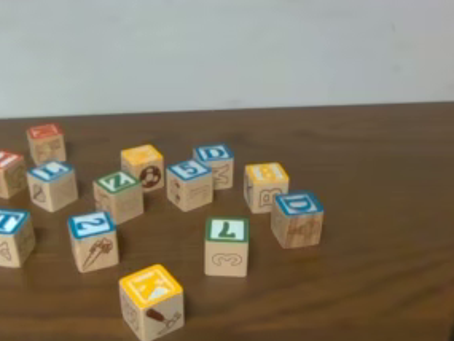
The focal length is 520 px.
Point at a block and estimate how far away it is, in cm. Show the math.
Location: (148, 287)
Edges: (139, 270), (165, 334)
Span in the image = sqrt((165 - 139)^2 + (334 - 270)^2) = 69 px
True span: about 4.1 cm
Depth = focal length * true span / span in the image = 520 * 4.1 / 69 = 30.9 cm
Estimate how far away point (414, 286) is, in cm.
35.3
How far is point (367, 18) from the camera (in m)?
0.587
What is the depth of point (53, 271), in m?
0.373
